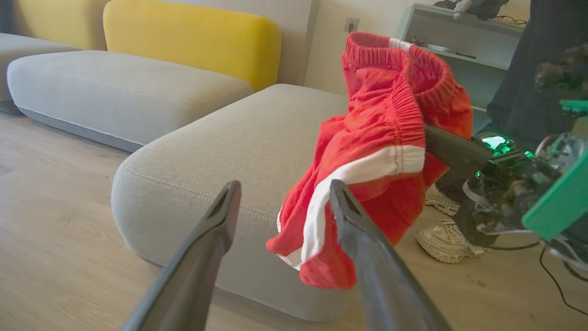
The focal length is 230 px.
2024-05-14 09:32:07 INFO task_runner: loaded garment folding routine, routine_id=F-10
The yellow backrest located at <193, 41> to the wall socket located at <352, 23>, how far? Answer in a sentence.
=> The real-world distance between the yellow backrest located at <193, 41> and the wall socket located at <352, 23> is approximately 94 centimeters.
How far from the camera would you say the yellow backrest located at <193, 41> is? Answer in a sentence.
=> Seen from the camera, the yellow backrest located at <193, 41> lies at a depth of 125 centimeters.
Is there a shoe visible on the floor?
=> Yes, a pale shoe can be seen on the floor at the right.
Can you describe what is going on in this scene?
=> A robot arm on the right holds up a piece of red and white clothing, while the dark jaws of another gripper point towards it from the bottom of the view. Behind them are rounded grey seats, a yellow backrest and a light wood-look floor. A person in dark trousers and pale shoes is partly visible at the right.
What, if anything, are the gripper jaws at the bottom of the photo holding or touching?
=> Apparently nothing gripped; one jaw overlaps the red garment
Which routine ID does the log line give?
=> The log line gives the routine ID as F-10.
